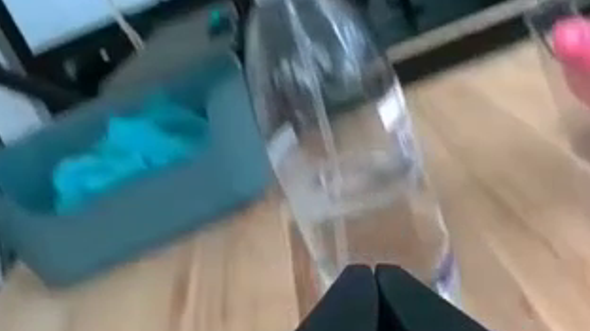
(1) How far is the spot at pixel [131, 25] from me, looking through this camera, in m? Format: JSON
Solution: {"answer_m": 3.584}
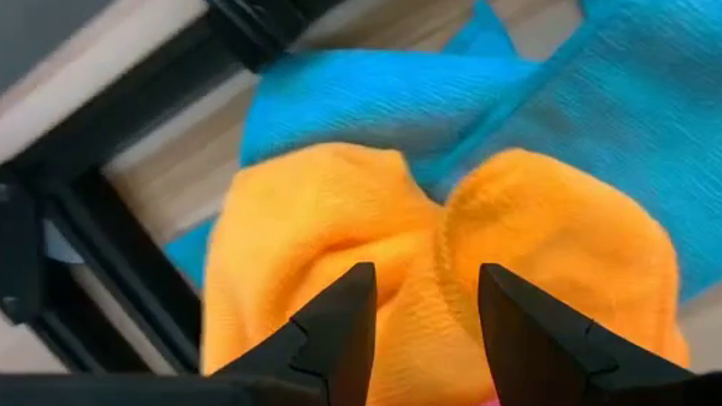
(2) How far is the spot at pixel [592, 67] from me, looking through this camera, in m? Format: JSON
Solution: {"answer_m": 0.129}
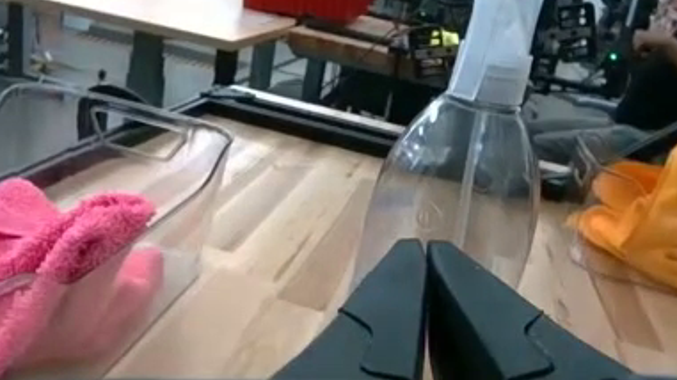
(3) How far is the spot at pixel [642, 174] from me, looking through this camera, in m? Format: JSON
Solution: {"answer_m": 0.616}
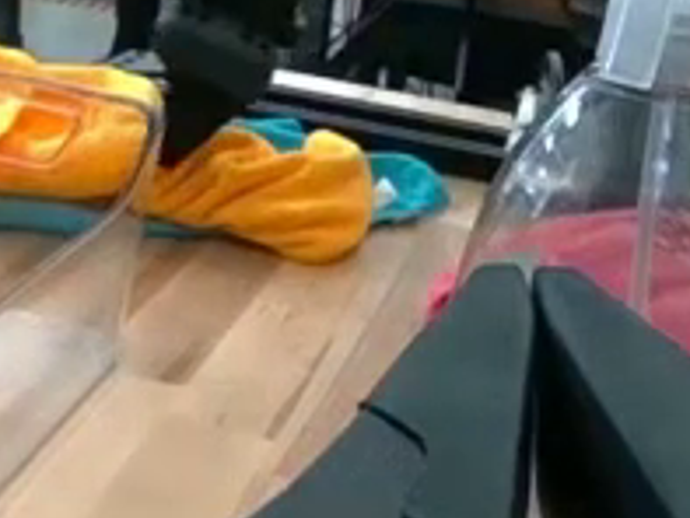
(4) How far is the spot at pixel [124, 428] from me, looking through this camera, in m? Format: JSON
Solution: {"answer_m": 0.456}
